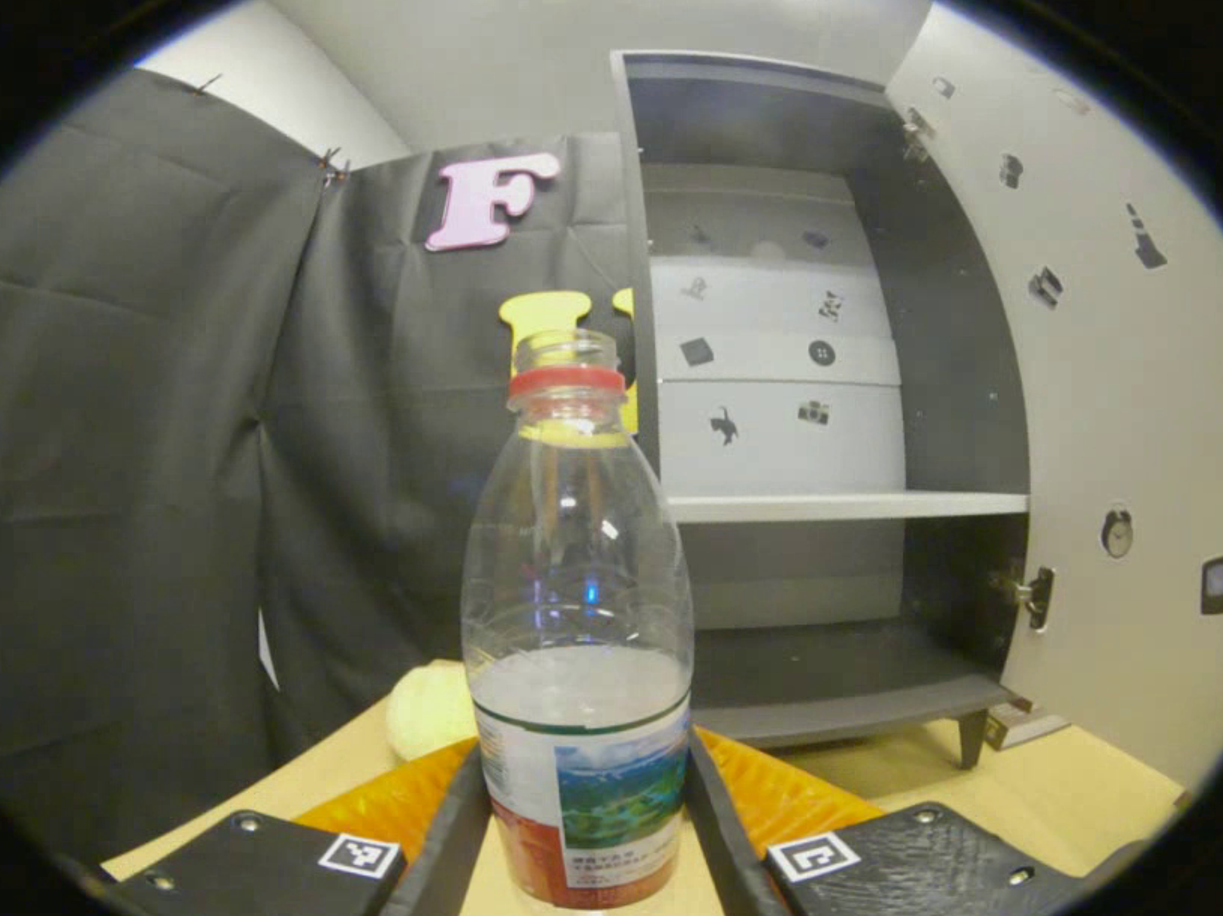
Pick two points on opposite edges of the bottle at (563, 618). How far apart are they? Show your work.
Actual span ≈ 5.5 cm
Opposite edges: (462, 618), (691, 618)
Span in the image = 691 - 462 = 229 px
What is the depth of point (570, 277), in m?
0.829
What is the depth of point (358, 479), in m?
0.821
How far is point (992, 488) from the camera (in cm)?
37.5
